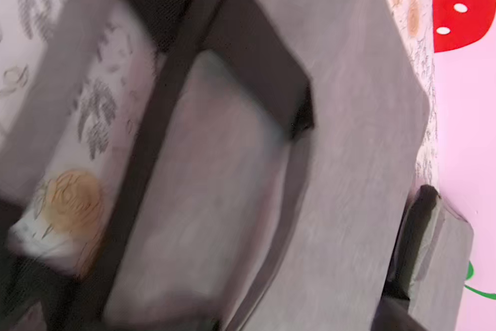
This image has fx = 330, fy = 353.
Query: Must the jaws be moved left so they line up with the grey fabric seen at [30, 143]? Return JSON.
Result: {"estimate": true}
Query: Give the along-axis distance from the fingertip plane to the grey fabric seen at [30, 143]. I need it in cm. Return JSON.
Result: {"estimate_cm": 5.9}
